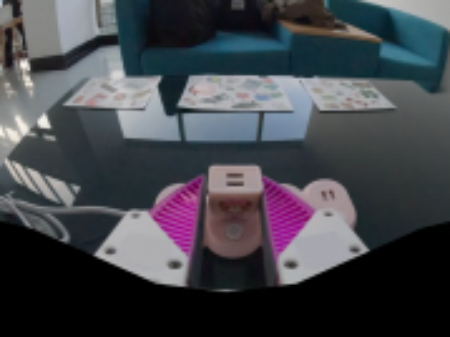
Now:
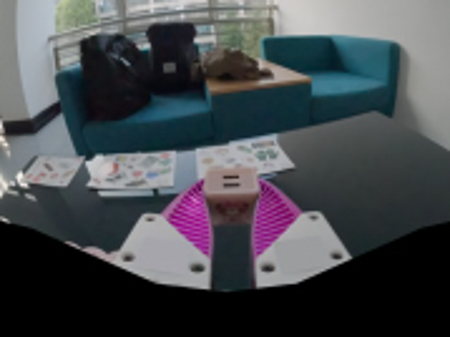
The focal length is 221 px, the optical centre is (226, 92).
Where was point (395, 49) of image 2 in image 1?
[447, 36]
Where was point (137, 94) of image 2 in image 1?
[207, 24]
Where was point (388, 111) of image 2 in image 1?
[433, 92]
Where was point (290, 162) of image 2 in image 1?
[391, 104]
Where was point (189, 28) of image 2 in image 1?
out of view
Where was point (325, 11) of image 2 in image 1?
out of view
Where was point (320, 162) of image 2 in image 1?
[412, 109]
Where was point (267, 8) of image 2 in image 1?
out of view
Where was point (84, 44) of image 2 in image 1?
out of view
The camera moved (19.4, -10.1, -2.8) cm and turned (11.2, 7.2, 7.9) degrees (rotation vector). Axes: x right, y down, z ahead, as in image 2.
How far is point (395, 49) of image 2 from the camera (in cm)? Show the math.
In image 1: (447, 36)
Lens distortion: too large to triangulate
Estimated depth: about 101.6 cm
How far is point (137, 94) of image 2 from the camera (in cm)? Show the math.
In image 1: (207, 24)
Lens distortion: too large to triangulate
Estimated depth: about 99.0 cm
